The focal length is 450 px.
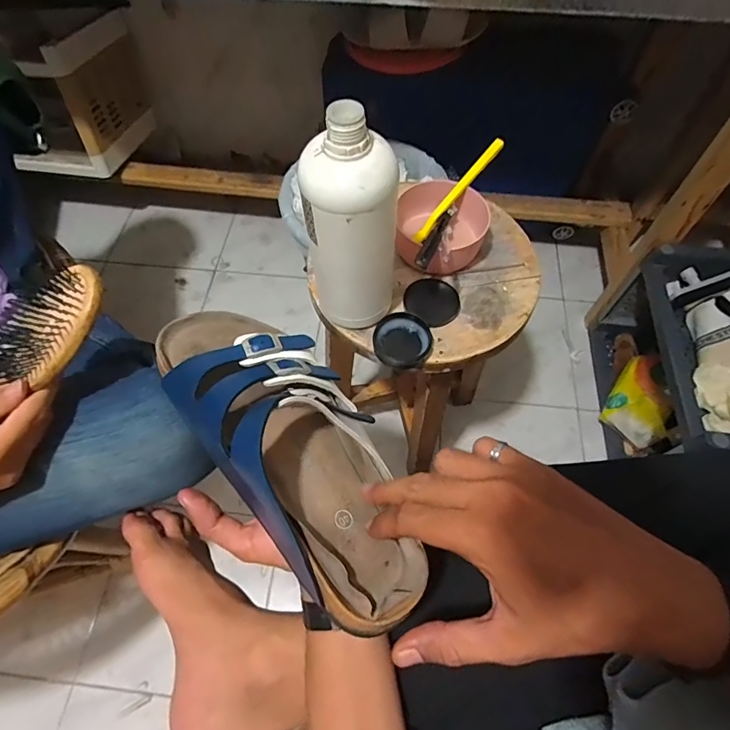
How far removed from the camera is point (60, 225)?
1.277 metres

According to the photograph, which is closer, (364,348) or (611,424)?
(364,348)

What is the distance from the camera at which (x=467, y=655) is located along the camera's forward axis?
0.772 ft

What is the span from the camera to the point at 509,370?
1032 mm

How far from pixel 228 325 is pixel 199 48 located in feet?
3.718

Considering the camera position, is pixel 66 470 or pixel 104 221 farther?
pixel 104 221

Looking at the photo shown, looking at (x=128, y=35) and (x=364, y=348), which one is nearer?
(x=364, y=348)

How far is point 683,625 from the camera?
203 mm

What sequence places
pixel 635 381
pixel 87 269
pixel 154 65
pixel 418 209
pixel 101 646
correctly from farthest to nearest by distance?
pixel 154 65 → pixel 635 381 → pixel 101 646 → pixel 418 209 → pixel 87 269

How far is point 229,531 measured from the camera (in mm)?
321

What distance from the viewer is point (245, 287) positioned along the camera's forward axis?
1.152 metres

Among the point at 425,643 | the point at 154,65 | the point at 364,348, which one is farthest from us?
the point at 154,65

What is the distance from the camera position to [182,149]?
53.31 inches

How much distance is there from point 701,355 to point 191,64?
1334mm

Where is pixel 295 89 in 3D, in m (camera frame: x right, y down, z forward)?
(-0.184, -0.734, 1.206)

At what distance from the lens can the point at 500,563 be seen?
0.225 meters

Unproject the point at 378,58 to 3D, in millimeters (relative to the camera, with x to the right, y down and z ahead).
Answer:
(27, -611, 904)

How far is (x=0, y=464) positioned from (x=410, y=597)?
323 millimetres

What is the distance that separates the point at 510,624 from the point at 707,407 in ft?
2.185

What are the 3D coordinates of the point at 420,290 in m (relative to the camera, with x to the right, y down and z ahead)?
(0.067, -0.090, 0.548)

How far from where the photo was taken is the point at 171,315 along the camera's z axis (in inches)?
45.69

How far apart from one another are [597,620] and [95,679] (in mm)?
901

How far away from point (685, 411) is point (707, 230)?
0.707 metres
